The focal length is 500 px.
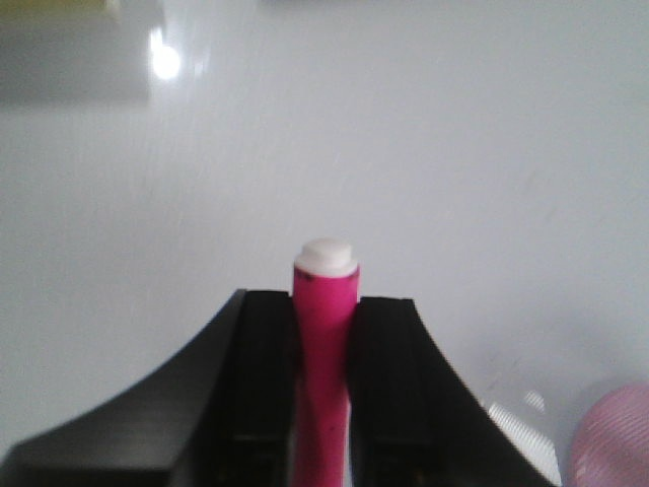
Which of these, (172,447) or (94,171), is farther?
(94,171)

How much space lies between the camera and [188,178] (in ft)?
0.78

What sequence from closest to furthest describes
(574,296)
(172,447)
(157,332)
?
(172,447), (157,332), (574,296)

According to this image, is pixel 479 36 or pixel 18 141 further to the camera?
pixel 479 36

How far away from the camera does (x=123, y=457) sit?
63mm

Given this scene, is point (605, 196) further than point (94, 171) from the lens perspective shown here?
Yes

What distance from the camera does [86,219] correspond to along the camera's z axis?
23.2 centimetres

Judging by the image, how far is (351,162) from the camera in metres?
0.25

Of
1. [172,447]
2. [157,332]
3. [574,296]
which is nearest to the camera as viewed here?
[172,447]

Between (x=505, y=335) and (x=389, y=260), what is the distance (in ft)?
0.22

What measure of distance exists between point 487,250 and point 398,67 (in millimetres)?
103

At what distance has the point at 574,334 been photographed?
0.25 meters

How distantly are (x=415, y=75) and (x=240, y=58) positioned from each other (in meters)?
0.09

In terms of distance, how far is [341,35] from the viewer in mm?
252

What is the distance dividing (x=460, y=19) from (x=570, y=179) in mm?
100

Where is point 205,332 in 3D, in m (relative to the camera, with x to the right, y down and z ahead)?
(-0.023, 0.021, 0.096)

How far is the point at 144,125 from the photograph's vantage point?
0.24m

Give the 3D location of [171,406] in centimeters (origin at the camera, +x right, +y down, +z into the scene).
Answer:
(-2.3, 2.7, 7.4)

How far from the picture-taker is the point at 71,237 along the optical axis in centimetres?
23.0

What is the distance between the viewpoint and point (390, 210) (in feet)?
0.81

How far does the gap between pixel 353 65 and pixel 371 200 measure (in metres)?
0.07

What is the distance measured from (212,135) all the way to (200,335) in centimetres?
16.3

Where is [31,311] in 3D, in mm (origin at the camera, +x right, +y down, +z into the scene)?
(-131, 41, 224)
